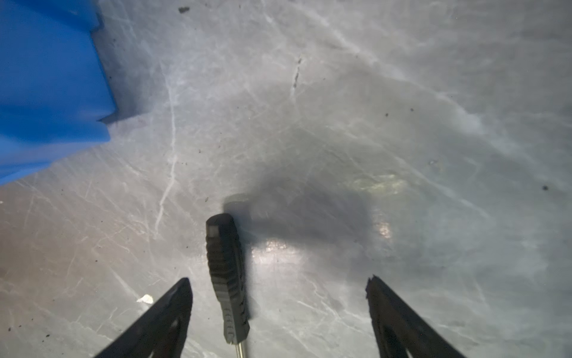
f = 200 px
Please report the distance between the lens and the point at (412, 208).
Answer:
Around 103 mm
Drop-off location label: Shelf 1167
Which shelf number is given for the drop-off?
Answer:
The drop-off is at shelf 1167.
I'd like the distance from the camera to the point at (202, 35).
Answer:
Around 103 mm
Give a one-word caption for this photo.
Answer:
Screwdriver
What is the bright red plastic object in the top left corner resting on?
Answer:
It's blue, on a grey marbled surface.
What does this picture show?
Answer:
A tool with a dark ridged handle lies on a grey, marble-patterned surface, with part of a blue plastic object in a corner and two dark gripper fingers at the bottom edge.
